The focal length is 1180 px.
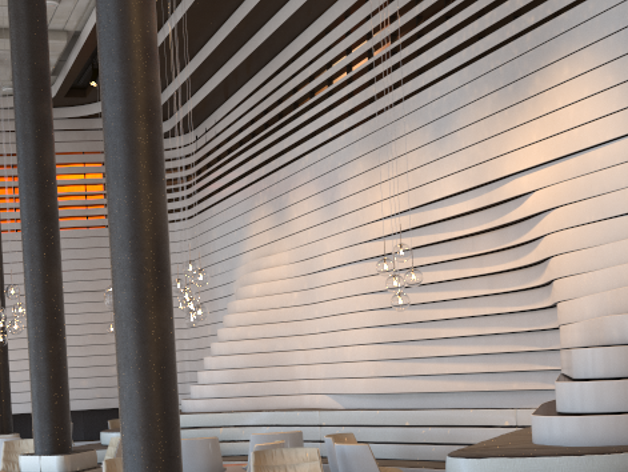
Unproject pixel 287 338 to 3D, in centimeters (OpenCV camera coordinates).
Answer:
(-33, 125, 1438)

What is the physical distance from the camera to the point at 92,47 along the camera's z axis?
16.4m

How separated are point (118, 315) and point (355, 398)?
6305mm

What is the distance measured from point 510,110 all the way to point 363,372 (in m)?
4.02

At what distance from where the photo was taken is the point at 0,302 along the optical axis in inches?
643

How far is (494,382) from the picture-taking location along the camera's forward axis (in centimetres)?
1125

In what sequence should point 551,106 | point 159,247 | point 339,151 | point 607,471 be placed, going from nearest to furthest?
point 607,471 → point 159,247 → point 551,106 → point 339,151

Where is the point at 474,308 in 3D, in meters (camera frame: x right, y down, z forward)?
(1.50, 0.69, 11.16)

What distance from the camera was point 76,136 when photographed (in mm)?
19835

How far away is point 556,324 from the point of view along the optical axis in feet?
32.5

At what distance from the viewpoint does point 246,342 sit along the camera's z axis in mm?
14798

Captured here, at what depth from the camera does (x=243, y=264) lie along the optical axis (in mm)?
16606

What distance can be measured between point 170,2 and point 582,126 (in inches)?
255

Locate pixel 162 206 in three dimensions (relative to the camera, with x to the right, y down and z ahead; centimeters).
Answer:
(-94, -18, 729)

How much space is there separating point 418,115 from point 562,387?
17.1ft

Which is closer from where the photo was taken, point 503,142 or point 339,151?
point 503,142

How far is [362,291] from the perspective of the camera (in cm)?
1273

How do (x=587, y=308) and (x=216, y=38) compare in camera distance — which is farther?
(x=216, y=38)

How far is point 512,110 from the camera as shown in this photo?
9.74 m

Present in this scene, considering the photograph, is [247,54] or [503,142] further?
[247,54]

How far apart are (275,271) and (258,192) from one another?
150 cm

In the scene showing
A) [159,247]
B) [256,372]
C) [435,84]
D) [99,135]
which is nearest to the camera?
[159,247]

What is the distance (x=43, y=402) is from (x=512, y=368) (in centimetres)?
448
